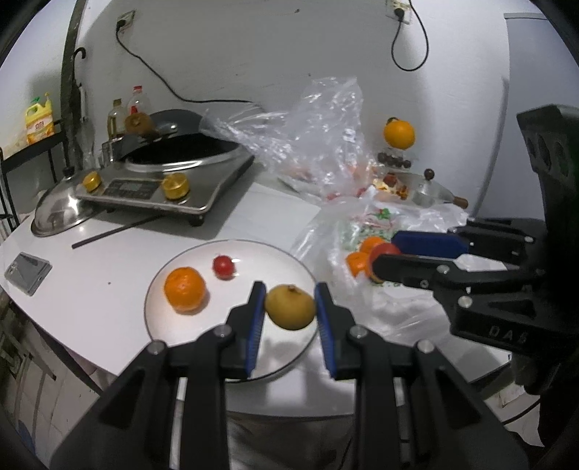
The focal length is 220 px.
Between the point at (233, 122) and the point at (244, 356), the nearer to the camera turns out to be the point at (244, 356).
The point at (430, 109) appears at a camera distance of 57.6 cm.
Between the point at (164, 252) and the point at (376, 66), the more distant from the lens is the point at (376, 66).
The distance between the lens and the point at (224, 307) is 21.9 cm.
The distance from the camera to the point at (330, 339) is 7.5 cm.
